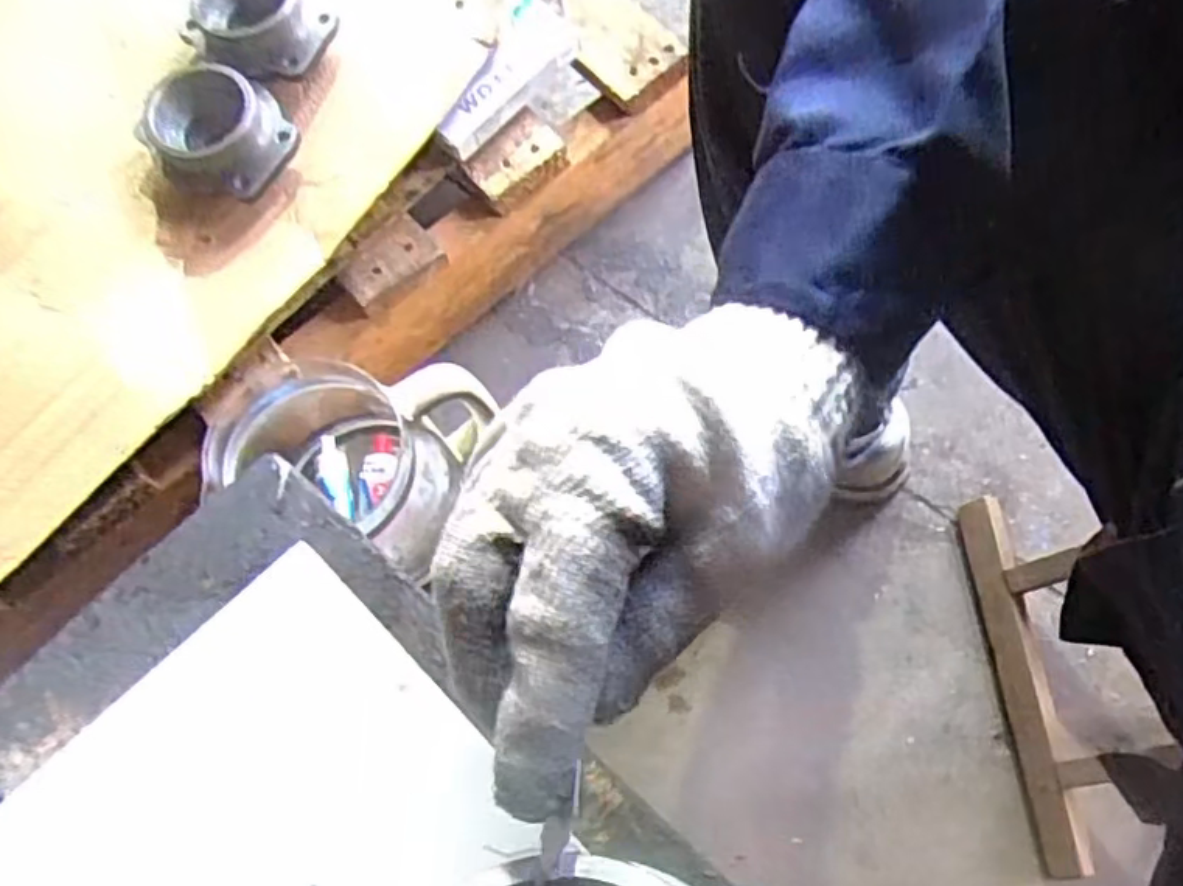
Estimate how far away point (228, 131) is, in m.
0.669
